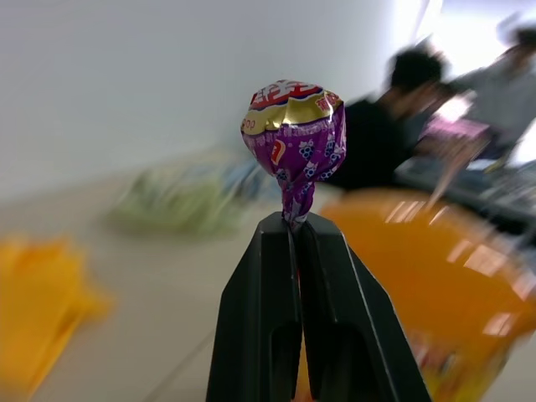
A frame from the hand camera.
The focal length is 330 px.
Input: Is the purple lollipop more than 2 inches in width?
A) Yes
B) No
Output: B)
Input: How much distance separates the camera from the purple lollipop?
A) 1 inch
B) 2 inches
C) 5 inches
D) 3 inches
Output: D)
